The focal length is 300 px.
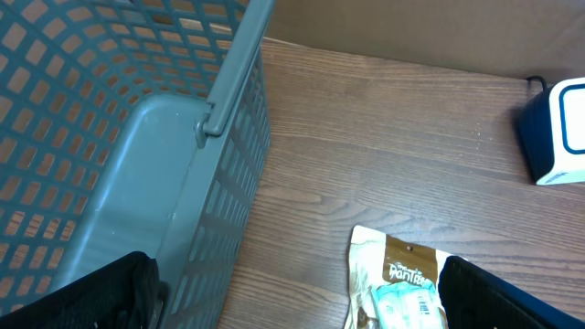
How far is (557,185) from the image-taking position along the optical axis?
0.410 m

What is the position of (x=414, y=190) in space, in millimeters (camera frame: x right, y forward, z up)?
(174, 426, -36)

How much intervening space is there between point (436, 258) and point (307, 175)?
206mm

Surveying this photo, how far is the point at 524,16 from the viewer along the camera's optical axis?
0.372 meters

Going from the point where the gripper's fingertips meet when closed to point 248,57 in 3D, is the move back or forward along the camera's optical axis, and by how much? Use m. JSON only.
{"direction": "forward", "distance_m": 0.089}

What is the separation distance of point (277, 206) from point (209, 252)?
192mm

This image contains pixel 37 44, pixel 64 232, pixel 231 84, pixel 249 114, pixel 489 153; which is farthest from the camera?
pixel 489 153

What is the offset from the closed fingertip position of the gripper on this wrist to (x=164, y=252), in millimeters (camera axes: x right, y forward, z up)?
(-64, 54, -10)

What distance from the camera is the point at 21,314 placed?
57mm

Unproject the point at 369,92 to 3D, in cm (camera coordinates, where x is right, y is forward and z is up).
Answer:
(12.3, 48.1, 11.8)

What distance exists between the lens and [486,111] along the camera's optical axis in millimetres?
454

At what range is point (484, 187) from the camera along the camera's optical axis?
16.47 inches

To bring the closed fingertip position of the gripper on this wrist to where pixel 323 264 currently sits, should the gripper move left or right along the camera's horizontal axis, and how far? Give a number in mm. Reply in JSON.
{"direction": "right", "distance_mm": 41}

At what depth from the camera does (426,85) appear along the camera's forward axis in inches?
18.77

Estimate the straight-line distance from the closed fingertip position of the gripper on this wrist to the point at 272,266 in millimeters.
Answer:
333

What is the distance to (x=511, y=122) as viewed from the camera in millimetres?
446

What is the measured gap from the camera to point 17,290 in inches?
13.06

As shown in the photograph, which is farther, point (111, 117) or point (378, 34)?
point (378, 34)

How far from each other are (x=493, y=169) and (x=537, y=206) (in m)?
0.072

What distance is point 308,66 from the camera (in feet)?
1.667

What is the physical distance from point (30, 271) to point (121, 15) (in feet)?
1.010

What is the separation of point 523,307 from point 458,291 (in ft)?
0.077

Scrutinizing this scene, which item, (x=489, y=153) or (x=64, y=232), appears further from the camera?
(x=489, y=153)

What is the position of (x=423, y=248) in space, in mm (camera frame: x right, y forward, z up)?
(175, 397, -111)

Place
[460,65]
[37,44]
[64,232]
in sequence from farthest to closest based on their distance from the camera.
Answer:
[460,65] → [64,232] → [37,44]

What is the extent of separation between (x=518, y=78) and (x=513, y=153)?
0.435ft
